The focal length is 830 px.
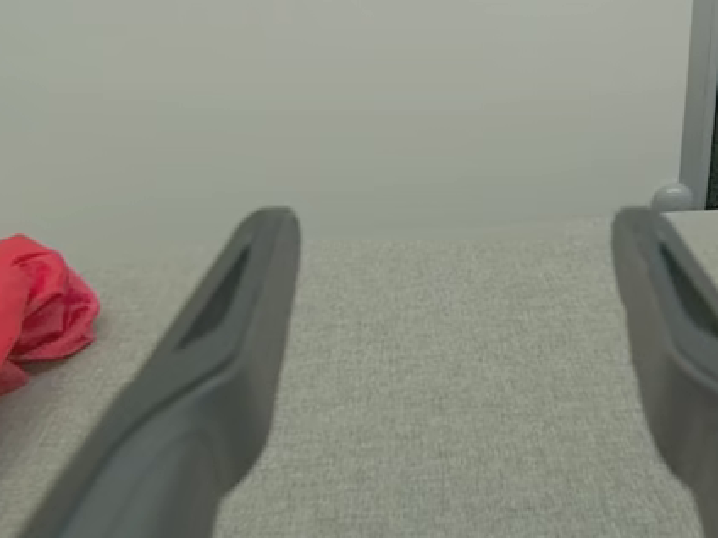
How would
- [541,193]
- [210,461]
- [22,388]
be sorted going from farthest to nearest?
[541,193] > [22,388] > [210,461]

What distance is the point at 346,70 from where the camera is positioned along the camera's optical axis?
70.4 cm

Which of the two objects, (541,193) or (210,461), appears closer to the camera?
(210,461)

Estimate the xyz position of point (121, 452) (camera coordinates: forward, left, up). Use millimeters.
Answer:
(74, 19, -15)

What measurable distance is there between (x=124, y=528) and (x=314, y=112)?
673 millimetres

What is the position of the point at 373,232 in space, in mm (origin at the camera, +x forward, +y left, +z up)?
(776, -14, 34)

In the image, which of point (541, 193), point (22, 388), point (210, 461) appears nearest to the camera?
point (210, 461)

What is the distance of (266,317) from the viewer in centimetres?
9.2

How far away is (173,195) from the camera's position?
2.514ft

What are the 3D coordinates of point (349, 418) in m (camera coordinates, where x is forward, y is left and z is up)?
(0.321, 0.003, -0.055)

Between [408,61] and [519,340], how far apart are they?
1.329ft

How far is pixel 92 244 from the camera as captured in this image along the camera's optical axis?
0.792m

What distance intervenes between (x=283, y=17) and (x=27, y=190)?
27.5cm

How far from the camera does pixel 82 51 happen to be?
2.310 feet

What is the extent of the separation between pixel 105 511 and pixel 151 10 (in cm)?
67.3

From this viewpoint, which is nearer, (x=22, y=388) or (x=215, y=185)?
(x=22, y=388)

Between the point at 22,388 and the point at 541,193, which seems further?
the point at 541,193

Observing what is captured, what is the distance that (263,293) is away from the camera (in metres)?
0.093

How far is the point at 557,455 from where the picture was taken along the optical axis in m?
0.288

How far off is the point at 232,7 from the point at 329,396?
0.445 metres

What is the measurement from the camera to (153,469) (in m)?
0.073

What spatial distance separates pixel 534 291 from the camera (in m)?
0.388

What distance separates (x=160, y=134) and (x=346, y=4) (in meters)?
0.198
